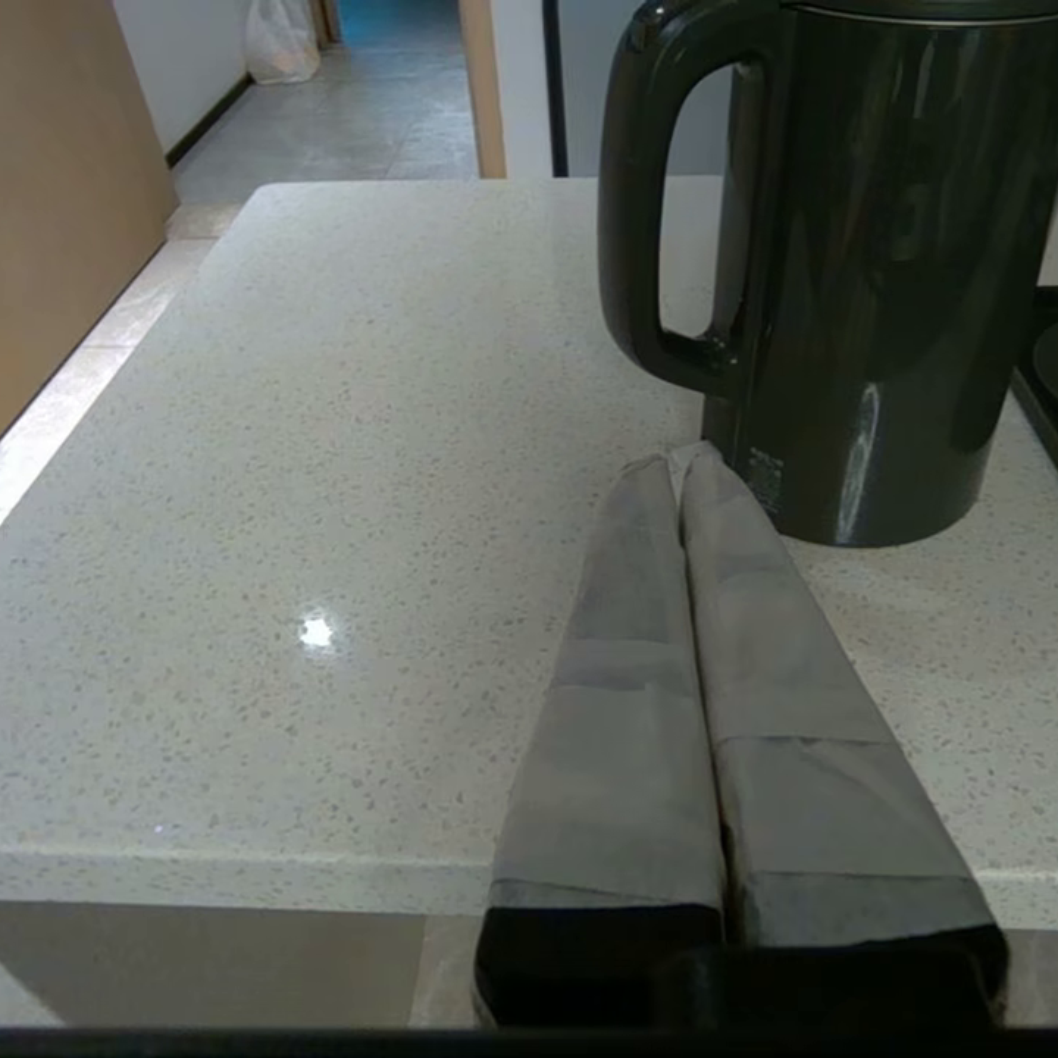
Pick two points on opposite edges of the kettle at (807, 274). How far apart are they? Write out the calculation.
True size ~ 17.2 cm
Edges: (598, 274), (1039, 274)
Apparent size = 1039 - 598 = 441 px
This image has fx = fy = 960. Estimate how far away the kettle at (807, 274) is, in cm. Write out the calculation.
Distance = focal length * true size / apparent size = 960 * 17.2 / 441 = 37.4 cm
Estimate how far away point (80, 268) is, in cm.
260.9
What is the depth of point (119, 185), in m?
2.828
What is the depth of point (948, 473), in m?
0.434
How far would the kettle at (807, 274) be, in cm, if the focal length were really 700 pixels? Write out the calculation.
Distance = focal length * true size / apparent size = 700 * 17.2 / 441 = 27.3 cm
